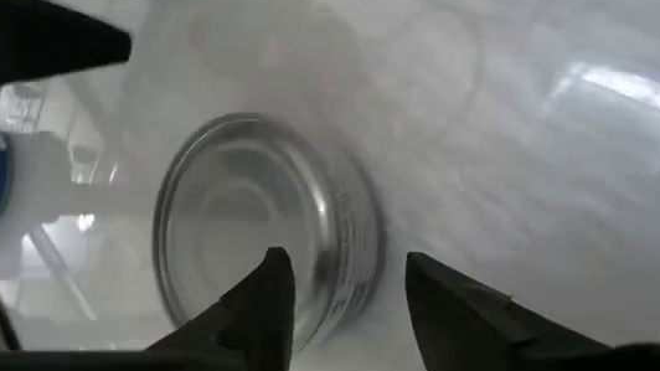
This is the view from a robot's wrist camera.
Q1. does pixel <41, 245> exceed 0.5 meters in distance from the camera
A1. Nope

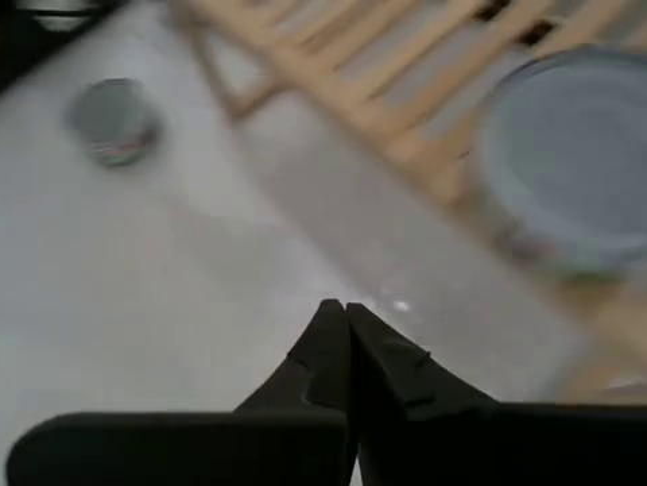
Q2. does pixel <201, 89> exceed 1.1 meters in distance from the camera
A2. Nope

